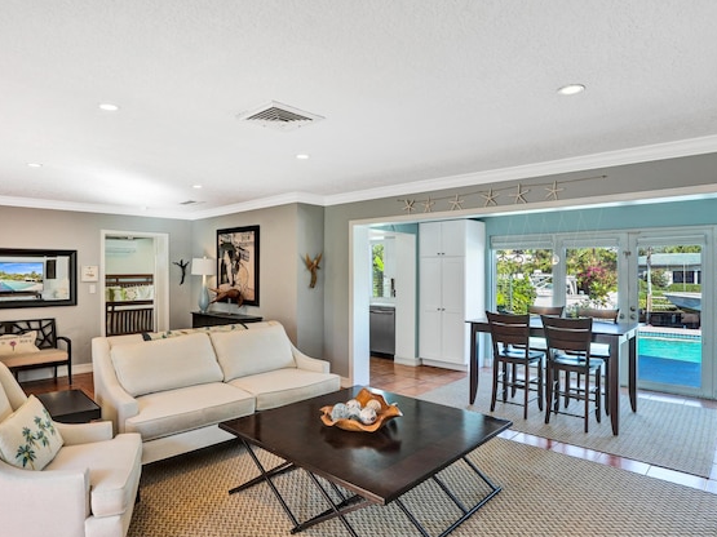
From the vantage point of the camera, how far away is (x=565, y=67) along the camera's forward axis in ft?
7.44

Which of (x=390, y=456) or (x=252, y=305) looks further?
(x=252, y=305)

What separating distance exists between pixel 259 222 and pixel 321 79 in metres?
3.99

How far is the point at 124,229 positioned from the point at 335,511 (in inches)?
226

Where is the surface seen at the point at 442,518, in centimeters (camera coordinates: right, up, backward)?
(47, -142, -263)

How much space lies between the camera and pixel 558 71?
231cm

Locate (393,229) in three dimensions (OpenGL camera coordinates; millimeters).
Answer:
(504, 572, -6919)

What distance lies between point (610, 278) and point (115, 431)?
564 cm

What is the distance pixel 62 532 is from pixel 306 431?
1240mm

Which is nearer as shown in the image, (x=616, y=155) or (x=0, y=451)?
(x=0, y=451)

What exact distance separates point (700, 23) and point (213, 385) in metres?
3.67

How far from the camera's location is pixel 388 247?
769 cm

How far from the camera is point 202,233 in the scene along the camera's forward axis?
7.28 meters

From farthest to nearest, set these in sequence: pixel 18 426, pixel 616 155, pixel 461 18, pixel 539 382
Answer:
pixel 539 382, pixel 616 155, pixel 18 426, pixel 461 18

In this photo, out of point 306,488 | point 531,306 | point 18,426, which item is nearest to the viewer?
point 18,426

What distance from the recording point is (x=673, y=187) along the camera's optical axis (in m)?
3.59

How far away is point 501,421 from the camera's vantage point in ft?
9.59

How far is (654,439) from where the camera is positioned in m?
3.90

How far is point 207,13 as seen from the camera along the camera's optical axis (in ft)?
5.75

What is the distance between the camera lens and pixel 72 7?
1.69 m

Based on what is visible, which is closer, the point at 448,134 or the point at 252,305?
the point at 448,134

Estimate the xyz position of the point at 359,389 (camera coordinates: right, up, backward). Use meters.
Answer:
(0.01, -0.91, -3.50)

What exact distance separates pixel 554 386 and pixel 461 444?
2.56 m
